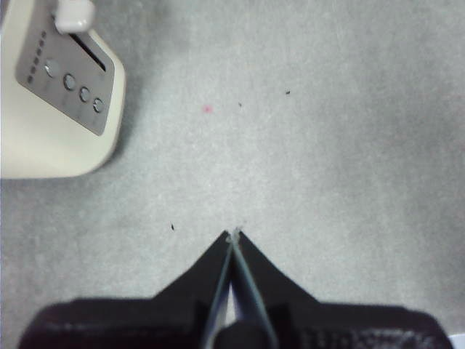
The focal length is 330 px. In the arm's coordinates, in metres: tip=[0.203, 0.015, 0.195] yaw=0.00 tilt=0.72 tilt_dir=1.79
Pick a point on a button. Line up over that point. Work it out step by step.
Button: pixel (51, 68)
Spot straight below the gripper: (274, 263)
Offset right in the picture ~ -0.155 m
Offset up in the picture ~ 0.137 m
Picture right, in the arm's axes = (cos(yaw), sin(yaw)) = (cos(0.00), sin(0.00)) = (1.000, 0.000)
Picture up, in the arm's axes = (-sin(yaw), cos(yaw)) = (0.000, 1.000)
Move = offset right * picture right + offset up * picture up = -0.155 * (1.000, 0.000) + 0.137 * (0.000, 1.000) = (-0.155, 0.137) m
Goal = tip + move = (0.203, 0.015) + (-0.155, 0.137) = (0.048, 0.152) m
Distance to move = sqrt((-0.155)**2 + 0.137**2) = 0.207 m
Lined up before moving (within 0.02 m)? 0.207 >= 0.02, so no
